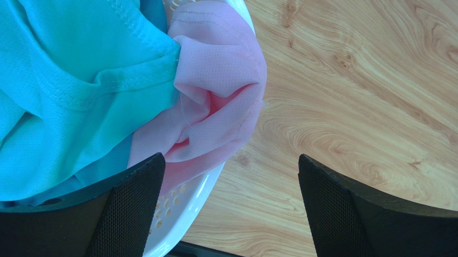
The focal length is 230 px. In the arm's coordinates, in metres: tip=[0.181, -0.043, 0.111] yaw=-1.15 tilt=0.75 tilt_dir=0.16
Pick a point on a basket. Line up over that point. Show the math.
Basket: at (180, 204)
Spot straight below the gripper: (226, 155)
Offset right in the picture ≈ -0.032 m
Offset up in the picture ≈ -0.040 m
Picture right, in the arm's axes = (cos(yaw), sin(yaw)) = (cos(-1.15), sin(-1.15)) = (0.408, -0.913)
Picture up, in the arm's axes = (-sin(yaw), cos(yaw)) = (0.913, 0.408)
Move = offset right × picture right + offset up × picture up = -0.032 × (0.408, -0.913) + (-0.040) × (0.913, 0.408) = (-0.050, 0.013) m
Target = tip + move = (0.181, -0.043) + (-0.050, 0.013) = (0.131, -0.030) m
Length of the move = √((-0.050)² + 0.013²) = 0.052 m
Lined up already (within 0.02 m)? 0.052 ≥ 0.02, so no
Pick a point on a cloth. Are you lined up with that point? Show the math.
Cloth: at (199, 131)
Spot straight below the gripper: (226, 155)
Offset right in the picture ≈ -0.020 m
Offset up in the picture ≈ 0.020 m
Picture right, in the arm's axes = (cos(yaw), sin(yaw)) = (cos(-1.15), sin(-1.15)) = (0.408, -0.913)
Picture up, in the arm's axes = (-sin(yaw), cos(yaw)) = (0.913, 0.408)
Move = offset right × picture right + offset up × picture up = -0.020 × (0.408, -0.913) + 0.020 × (0.913, 0.408) = (0.010, 0.026) m
Target = tip + move = (0.181, -0.043) + (0.010, 0.026) = (0.191, -0.017) m
Length of the move = √(0.010² + 0.026²) = 0.028 m
Lined up (within 0.02 m)? 0.028 ≥ 0.02, so no
